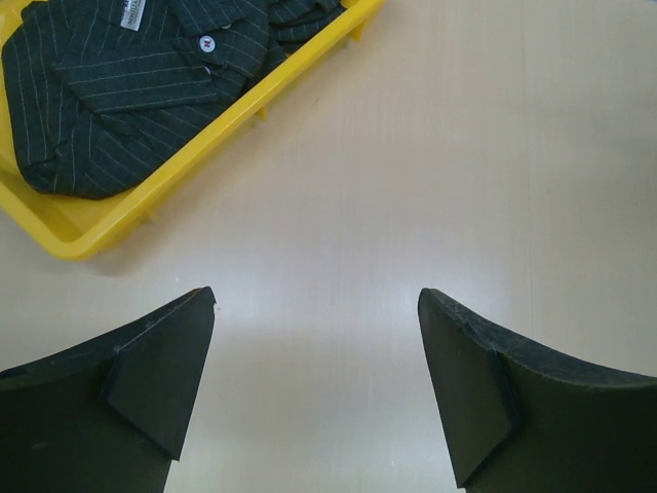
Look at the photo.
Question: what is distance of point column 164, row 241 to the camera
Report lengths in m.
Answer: 0.328

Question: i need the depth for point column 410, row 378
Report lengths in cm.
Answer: 34.1

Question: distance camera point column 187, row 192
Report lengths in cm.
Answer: 33.8

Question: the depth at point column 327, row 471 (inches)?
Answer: 12.5

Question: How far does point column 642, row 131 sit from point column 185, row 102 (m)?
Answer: 0.464

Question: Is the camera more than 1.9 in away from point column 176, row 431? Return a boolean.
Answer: true

